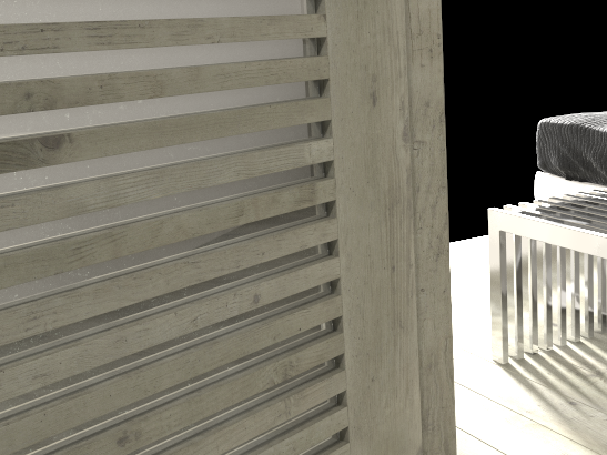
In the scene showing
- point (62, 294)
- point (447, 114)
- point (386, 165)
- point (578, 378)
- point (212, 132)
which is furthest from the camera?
point (447, 114)

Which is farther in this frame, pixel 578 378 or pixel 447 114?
pixel 447 114

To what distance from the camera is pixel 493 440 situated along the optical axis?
9.30 ft

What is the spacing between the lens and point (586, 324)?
11.8 feet

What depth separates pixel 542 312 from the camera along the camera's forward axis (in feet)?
11.5

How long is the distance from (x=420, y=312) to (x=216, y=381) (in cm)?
49

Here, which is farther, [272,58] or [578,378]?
[578,378]

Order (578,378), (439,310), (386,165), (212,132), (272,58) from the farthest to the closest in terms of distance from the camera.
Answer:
(578,378), (439,310), (386,165), (272,58), (212,132)

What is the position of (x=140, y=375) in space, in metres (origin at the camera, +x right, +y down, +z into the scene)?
(-0.21, 0.19, 1.35)

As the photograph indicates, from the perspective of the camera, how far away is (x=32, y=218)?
1208 mm

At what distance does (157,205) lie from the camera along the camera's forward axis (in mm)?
1362

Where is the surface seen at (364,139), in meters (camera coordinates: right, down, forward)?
(0.10, -0.15, 1.63)

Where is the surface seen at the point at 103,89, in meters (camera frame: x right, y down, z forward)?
(-0.24, -0.17, 1.26)

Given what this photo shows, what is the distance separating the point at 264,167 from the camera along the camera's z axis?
147 centimetres

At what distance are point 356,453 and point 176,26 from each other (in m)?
0.80

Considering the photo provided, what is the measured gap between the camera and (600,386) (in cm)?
314

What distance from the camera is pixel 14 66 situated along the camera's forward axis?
119 centimetres

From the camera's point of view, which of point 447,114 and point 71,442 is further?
point 447,114

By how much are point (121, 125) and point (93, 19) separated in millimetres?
136

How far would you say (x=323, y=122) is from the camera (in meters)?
1.58

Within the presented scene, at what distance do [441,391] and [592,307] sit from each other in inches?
74.6

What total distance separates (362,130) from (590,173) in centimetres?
236

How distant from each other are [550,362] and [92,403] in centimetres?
239
